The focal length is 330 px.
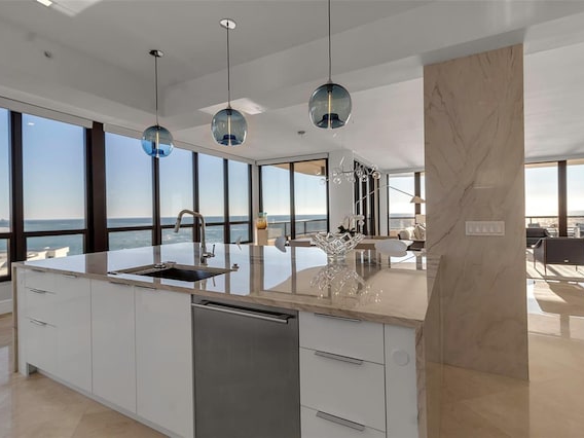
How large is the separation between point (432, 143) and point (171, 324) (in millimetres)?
2320

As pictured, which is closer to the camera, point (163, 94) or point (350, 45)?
point (350, 45)

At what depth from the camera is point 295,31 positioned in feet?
9.18

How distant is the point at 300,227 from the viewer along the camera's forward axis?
838 centimetres

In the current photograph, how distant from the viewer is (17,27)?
104 inches

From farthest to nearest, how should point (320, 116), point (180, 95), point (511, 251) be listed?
point (180, 95) → point (511, 251) → point (320, 116)

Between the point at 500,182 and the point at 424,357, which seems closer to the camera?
the point at 424,357

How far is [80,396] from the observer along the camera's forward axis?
83.9 inches

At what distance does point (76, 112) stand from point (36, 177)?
102 cm

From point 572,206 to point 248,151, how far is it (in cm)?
845

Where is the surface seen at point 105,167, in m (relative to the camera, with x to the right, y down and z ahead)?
(-2.91, -0.81, 5.04)

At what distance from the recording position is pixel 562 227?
8.61 metres

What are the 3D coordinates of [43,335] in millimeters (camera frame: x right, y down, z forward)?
(-1675, 787, 2168)

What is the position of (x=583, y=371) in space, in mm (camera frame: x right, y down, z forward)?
(2124, 1115, 2451)

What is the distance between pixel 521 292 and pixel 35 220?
542 cm

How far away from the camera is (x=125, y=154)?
5.47m

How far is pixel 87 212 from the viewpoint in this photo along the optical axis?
4.81 meters

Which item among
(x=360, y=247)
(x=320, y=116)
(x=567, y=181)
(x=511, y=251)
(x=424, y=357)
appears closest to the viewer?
(x=424, y=357)

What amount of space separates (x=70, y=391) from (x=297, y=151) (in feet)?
20.4

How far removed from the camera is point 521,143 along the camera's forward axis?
7.87 feet

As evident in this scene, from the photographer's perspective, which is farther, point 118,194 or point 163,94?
point 118,194

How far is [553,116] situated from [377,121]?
2.64 metres

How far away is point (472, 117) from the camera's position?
2527mm
